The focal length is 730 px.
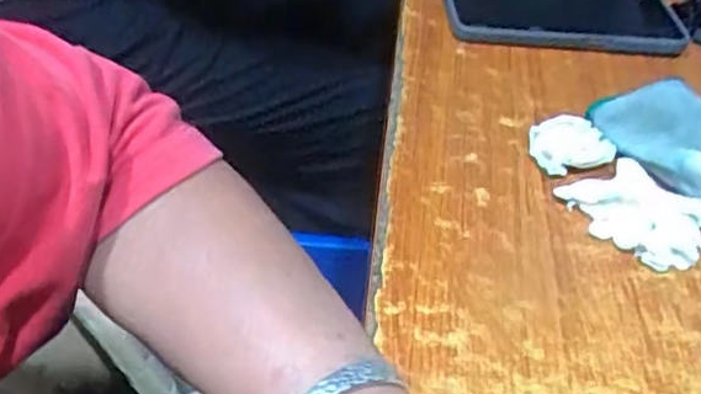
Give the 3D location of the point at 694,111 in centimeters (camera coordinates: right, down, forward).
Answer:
(20.0, -4.9, 44.9)

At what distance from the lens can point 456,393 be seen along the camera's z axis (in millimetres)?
310

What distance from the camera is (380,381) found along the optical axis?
0.24 metres

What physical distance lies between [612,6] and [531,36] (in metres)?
0.09

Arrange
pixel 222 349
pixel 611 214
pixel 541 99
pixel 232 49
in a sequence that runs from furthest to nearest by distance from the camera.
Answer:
pixel 232 49
pixel 541 99
pixel 611 214
pixel 222 349

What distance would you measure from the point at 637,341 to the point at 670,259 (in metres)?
0.06

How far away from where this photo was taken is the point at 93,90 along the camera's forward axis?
10.95 inches

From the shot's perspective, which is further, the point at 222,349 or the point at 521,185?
the point at 521,185

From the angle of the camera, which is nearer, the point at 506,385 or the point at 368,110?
the point at 506,385

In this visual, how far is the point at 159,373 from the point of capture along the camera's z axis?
74.7 centimetres

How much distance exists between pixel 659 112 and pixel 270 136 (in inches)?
13.78

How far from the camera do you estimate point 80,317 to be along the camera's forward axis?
75.7cm

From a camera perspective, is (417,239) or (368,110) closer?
(417,239)

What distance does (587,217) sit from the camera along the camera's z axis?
1.316 feet

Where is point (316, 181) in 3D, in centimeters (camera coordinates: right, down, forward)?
(-3.5, -1.4, 73.1)

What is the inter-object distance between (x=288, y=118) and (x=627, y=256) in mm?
371

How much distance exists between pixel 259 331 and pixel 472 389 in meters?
0.11

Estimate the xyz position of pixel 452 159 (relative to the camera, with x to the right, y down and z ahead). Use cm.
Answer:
(5.7, -2.1, 42.7)

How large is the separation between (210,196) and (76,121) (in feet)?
0.18

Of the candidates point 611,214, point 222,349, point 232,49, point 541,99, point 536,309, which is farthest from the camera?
point 232,49

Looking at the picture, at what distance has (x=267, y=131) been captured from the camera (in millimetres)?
683

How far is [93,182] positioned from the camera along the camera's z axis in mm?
256

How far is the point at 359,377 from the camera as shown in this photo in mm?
237
